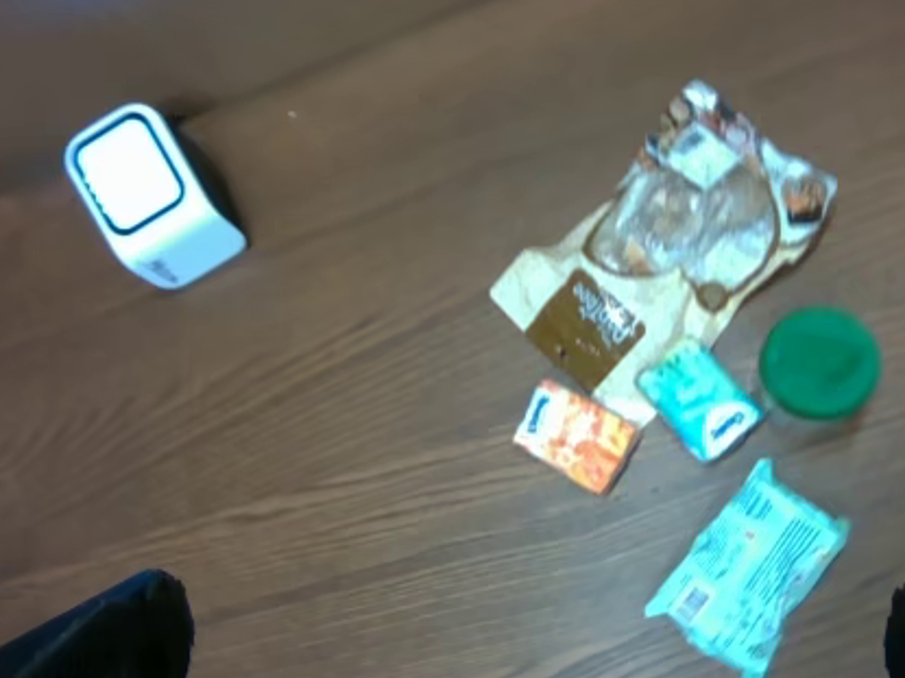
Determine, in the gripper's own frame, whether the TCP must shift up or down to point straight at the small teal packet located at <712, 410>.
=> down
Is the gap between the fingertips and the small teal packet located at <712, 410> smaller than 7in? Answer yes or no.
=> no
